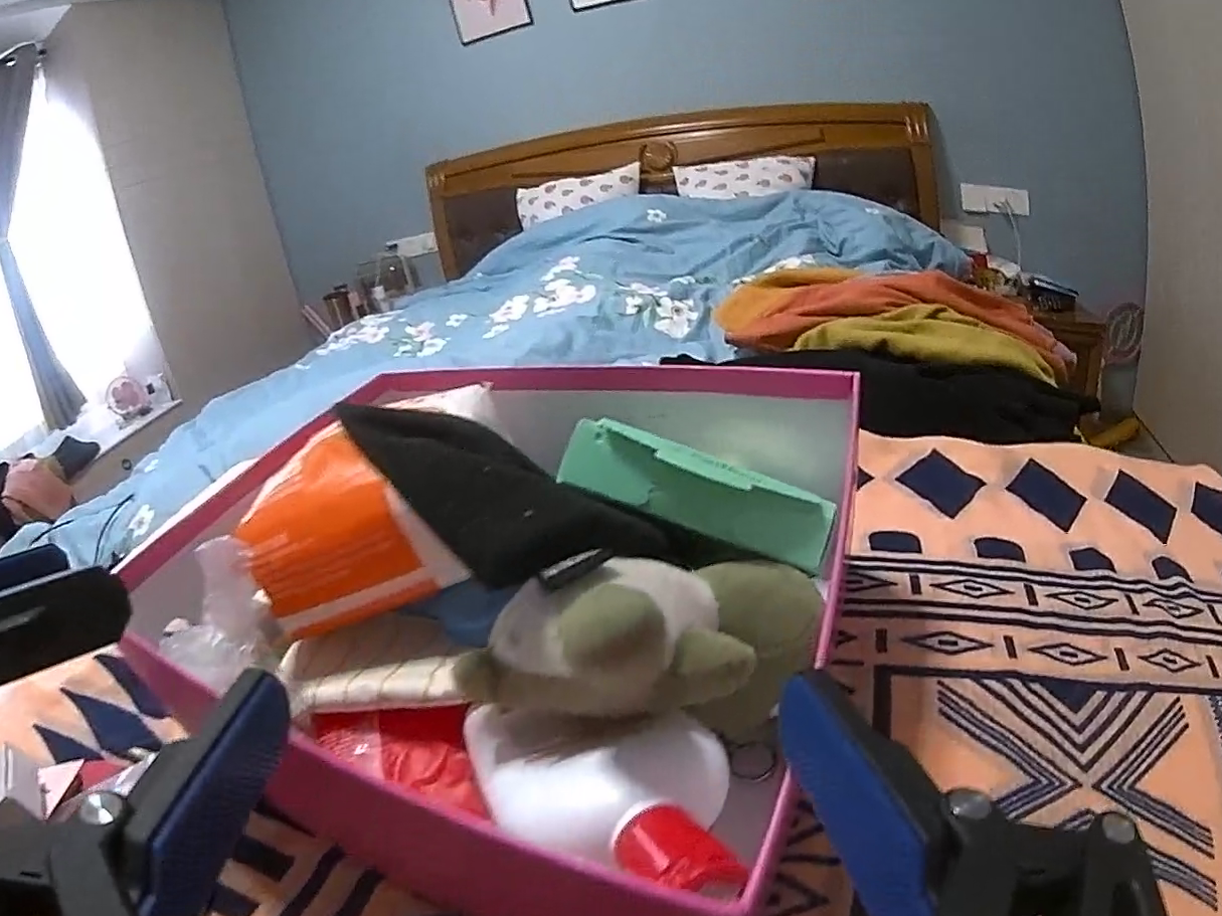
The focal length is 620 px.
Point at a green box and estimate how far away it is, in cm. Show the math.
Location: (707, 490)
Edges: (685, 528), (712, 457)
Span in pixels = √((712 − 685)² + (528 − 457)²) = 76 px
Physical span ≈ 2.7 cm
Distance from the camera = focal length × physical span / span in pixels = 620 × 2.7 / 76 = 22.0 cm
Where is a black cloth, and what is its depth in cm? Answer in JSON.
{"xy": [496, 500], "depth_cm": 18.9}
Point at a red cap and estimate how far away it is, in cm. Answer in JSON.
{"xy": [676, 850], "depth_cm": 12.4}
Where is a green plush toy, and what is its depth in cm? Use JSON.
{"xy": [637, 640], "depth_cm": 15.1}
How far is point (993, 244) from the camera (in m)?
1.443
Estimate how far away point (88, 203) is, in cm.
183.4
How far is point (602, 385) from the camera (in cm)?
32.1
